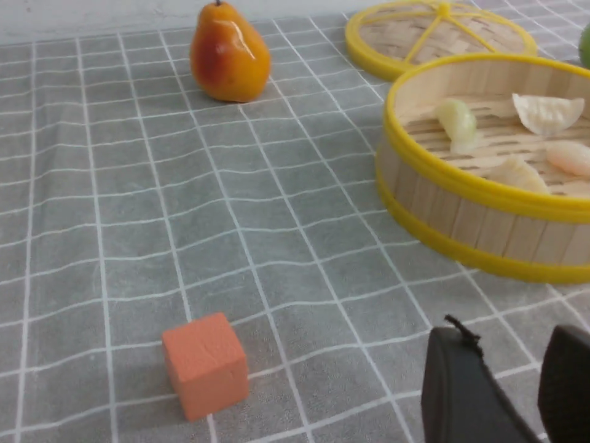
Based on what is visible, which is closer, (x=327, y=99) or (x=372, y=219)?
(x=372, y=219)

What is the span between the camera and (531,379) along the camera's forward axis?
319 mm

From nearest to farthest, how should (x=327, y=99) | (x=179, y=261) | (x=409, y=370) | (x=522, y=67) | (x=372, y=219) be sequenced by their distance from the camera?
(x=409, y=370)
(x=179, y=261)
(x=372, y=219)
(x=522, y=67)
(x=327, y=99)

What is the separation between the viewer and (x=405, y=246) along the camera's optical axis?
40.3cm

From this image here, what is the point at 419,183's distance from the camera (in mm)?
388

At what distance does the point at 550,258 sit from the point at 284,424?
0.671 feet

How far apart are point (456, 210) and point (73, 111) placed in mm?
372

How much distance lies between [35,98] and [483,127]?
16.84 inches

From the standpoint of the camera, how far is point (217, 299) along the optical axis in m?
0.355

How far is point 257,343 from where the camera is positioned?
330 mm

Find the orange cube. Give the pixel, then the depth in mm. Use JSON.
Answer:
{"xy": [204, 365], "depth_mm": 275}

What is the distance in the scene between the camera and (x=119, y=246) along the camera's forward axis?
1.282 ft

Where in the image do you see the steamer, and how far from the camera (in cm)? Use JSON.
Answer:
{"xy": [521, 227], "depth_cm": 35.5}

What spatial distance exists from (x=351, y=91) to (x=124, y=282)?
1.088 ft

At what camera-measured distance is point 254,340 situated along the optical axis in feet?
1.087

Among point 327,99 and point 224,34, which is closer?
point 224,34

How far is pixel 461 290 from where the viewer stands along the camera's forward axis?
37.0 cm

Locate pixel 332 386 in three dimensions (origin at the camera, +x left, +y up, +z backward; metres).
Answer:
(-0.021, -0.091, -0.308)

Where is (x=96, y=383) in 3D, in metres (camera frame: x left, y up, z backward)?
(0.108, -0.088, -0.302)
